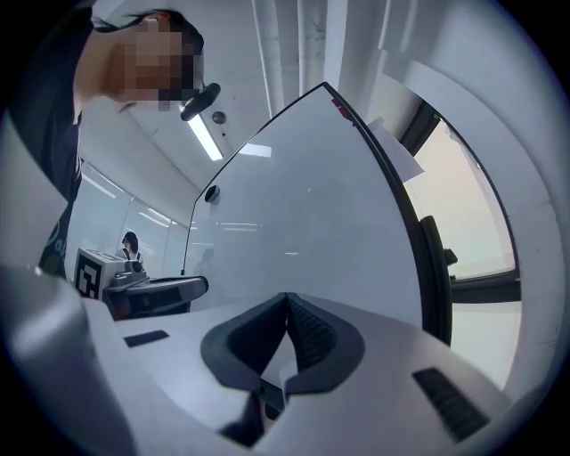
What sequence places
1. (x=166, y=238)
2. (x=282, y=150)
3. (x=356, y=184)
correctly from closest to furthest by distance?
(x=356, y=184), (x=282, y=150), (x=166, y=238)

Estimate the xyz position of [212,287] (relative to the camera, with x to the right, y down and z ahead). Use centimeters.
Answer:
(-28.7, 23.3, 46.1)

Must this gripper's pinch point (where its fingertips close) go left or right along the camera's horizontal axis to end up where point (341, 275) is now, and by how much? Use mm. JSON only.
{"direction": "right", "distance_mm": 93}

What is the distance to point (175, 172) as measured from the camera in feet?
7.629

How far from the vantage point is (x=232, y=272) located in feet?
1.261

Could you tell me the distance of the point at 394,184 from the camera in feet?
0.551

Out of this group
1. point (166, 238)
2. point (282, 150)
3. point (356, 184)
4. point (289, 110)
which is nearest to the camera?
point (356, 184)

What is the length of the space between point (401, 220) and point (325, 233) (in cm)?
12.1

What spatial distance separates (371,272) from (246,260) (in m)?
0.300

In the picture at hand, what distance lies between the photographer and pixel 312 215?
0.255m

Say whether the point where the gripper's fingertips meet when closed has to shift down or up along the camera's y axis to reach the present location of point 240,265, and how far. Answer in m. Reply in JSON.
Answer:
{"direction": "down", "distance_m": 0.056}

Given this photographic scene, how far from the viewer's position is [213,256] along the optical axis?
0.505 m

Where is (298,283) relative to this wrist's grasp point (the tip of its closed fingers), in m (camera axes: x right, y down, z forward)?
(0.030, 0.051, 0.131)

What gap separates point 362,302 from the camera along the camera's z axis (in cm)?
16.3

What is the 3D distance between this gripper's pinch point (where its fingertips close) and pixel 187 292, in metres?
0.124

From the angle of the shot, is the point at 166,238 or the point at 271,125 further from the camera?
the point at 166,238

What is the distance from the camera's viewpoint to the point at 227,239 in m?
0.454

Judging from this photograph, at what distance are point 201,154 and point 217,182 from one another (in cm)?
231.5

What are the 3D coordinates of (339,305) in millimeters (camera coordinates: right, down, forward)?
(82, 120, 180)

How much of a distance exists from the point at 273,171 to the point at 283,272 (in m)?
0.277

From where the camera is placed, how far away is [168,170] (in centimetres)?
216.3

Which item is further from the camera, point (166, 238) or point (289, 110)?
point (166, 238)

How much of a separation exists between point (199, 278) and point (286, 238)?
0.588ft

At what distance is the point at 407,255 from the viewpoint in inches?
5.55

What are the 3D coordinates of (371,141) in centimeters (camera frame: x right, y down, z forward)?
(16.2, -16.3, 20.3)

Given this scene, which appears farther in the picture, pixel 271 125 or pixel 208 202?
pixel 208 202

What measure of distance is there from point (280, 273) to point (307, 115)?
1.505 feet
